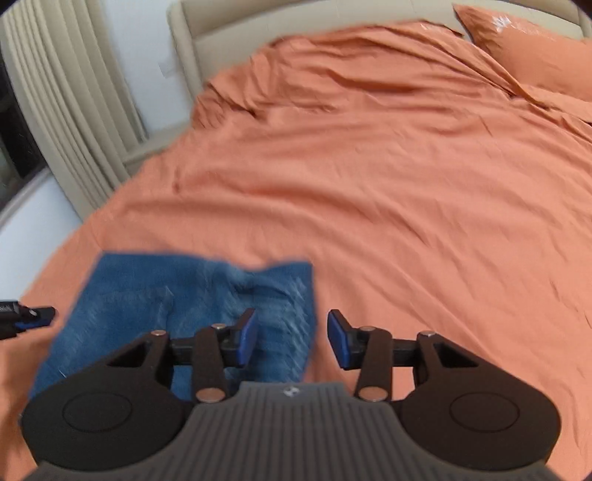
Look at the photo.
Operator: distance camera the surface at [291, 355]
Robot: roughly 17.9 cm
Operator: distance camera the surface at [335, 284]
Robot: roughly 24.5 cm
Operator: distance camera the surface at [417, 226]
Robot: roughly 26.5 cm
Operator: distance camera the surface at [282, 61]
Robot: roughly 63.9 cm
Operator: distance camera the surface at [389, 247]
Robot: roughly 25.8 cm
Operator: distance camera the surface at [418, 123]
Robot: roughly 42.1 cm
